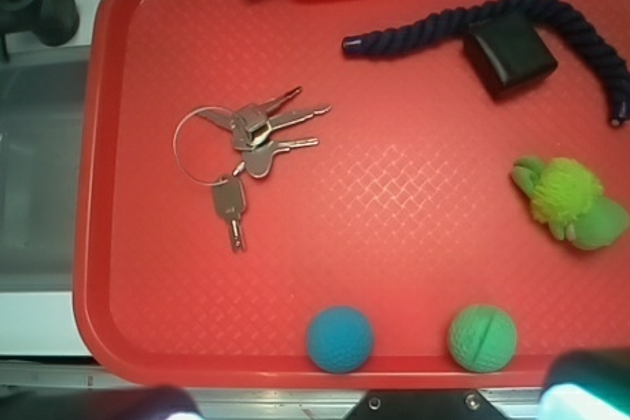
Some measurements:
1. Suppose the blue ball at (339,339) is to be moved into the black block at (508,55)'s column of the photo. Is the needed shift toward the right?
yes
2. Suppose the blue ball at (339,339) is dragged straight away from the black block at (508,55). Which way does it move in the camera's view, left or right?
left
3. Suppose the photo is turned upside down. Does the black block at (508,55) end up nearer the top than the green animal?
no
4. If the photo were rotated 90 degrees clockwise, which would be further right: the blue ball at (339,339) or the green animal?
the green animal
